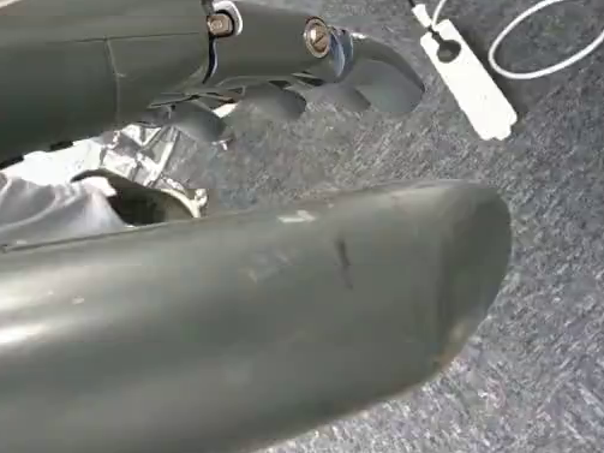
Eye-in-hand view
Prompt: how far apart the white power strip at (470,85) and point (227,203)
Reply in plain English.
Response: Roughly 44.0 cm in a straight line.

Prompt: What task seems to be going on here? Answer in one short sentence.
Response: The robot's hand seems to be held open over the floor, but no clear task can be made out.

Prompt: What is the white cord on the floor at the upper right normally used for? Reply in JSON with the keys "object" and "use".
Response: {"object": "white cord", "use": "carrying electrical power or signals"}

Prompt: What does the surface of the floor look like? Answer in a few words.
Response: Speckled grey, like carpet

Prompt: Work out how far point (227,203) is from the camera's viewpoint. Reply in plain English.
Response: About 90.7 cm.

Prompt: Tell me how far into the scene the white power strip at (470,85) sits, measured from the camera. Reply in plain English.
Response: 68.4 cm, roughly.

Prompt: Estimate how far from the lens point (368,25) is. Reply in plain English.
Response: 85.4 cm, roughly.

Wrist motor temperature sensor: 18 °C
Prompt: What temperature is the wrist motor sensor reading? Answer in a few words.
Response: 18 °C

